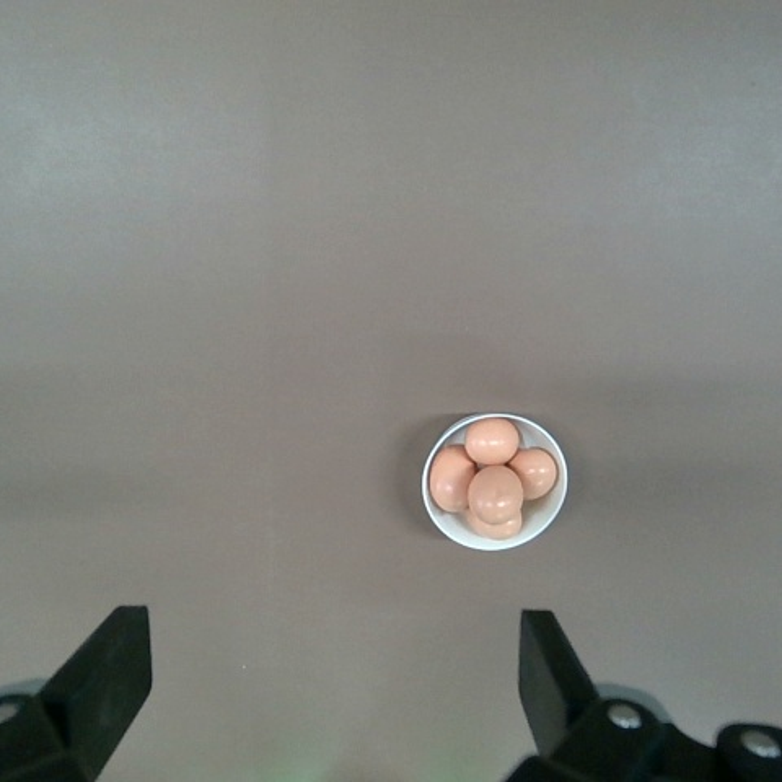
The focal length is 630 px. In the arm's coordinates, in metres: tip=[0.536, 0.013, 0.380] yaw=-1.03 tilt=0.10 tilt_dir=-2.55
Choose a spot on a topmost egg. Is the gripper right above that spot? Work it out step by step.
Topmost egg: pixel (492, 439)
Spot straight below the gripper: (362, 368)
Gap right in the image ≈ 0.103 m
Gap up in the image ≈ -0.049 m
Image right, in the arm's axes = (cos(yaw), sin(yaw)) = (cos(-1.03), sin(-1.03)) = (0.515, -0.857)
Image up, in the arm's axes = (-sin(yaw), cos(yaw)) = (0.857, 0.515)
Move = gap right * image right + gap up * image up = 0.103 * (0.515, -0.857) + (-0.049) * (0.857, 0.515) = (0.011, -0.114) m
New position = tip + move = (0.536, 0.013) + (0.011, -0.114) = (0.547, -0.101) m
Distance to move = sqrt(0.011^2 + (-0.114)^2) = 0.115 m
Lined up (within 0.02 m)? 0.115 >= 0.02, so no
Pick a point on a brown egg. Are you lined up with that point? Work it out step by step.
Brown egg: pixel (535, 465)
Spot straight below the gripper: (362, 368)
Gap right in the image ≈ 0.139 m
Gap up in the image ≈ -0.072 m
Image right, in the arm's axes = (cos(yaw), sin(yaw)) = (cos(-1.03), sin(-1.03)) = (0.515, -0.857)
Image up, in the arm's axes = (-sin(yaw), cos(yaw)) = (0.857, 0.515)
Move = gap right * image right + gap up * image up = 0.139 * (0.515, -0.857) + (-0.072) * (0.857, 0.515) = (0.010, -0.156) m
New position = tip + move = (0.536, 0.013) + (0.010, -0.156) = (0.546, -0.143) m
Distance to move = sqrt(0.010^2 + (-0.156)^2) = 0.156 m
Lined up (within 0.02 m)? 0.156 >= 0.02, so no
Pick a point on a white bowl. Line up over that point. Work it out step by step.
White bowl: pixel (538, 512)
Spot straight below the gripper: (362, 368)
Gap right in the image ≈ 0.146 m
Gap up in the image ≈ -0.117 m
Image right, in the arm's axes = (cos(yaw), sin(yaw)) = (cos(-1.03), sin(-1.03)) = (0.515, -0.857)
Image up, in the arm's axes = (-sin(yaw), cos(yaw)) = (0.857, 0.515)
Move = gap right * image right + gap up * image up = 0.146 * (0.515, -0.857) + (-0.117) * (0.857, 0.515) = (-0.025, -0.185) m
New position = tip + move = (0.536, 0.013) + (-0.025, -0.185) = (0.511, -0.172) m
Distance to move = sqrt((-0.025)^2 + (-0.185)^2) = 0.187 m
Lined up already (within 0.02 m)? 0.187 >= 0.02, so no
